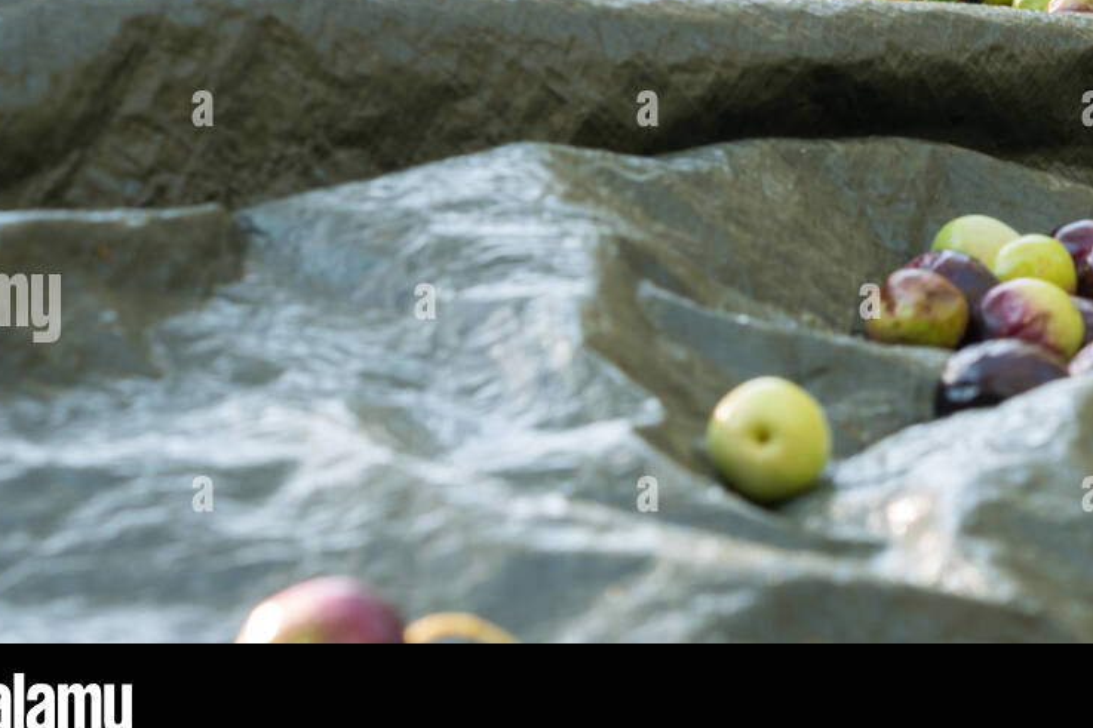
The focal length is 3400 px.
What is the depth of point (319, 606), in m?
0.50
